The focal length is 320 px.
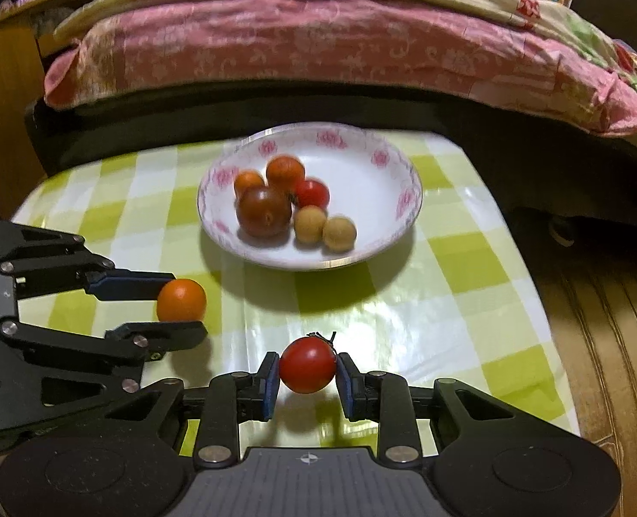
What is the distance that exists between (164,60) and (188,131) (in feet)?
0.31

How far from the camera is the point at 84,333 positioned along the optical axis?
197 mm

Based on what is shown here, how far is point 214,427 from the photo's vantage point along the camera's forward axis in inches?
2.46

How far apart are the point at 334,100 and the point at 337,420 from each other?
31.1cm

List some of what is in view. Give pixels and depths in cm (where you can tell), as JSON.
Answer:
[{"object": "dark brown-red tomato", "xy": [265, 211], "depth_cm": 22.5}, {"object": "red tomato", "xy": [308, 365], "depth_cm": 13.3}, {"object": "wooden floor", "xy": [602, 324]}]

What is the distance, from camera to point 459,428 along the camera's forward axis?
5.9cm

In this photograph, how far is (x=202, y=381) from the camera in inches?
7.16

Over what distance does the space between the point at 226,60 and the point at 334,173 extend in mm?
177

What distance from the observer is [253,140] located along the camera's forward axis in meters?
0.30

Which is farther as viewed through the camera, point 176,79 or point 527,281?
point 176,79

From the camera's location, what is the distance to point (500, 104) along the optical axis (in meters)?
0.31

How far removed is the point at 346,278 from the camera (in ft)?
0.76

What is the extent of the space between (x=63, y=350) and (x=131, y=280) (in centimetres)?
8.2

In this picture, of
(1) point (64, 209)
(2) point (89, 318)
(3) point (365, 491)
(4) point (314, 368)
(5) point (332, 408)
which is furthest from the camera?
(1) point (64, 209)

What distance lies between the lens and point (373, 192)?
275 millimetres

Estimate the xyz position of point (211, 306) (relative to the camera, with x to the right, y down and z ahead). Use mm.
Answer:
(-76, 34, 218)

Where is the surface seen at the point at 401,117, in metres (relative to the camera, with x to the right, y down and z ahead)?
(0.096, -0.165, 0.337)

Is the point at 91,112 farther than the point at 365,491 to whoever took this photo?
Yes
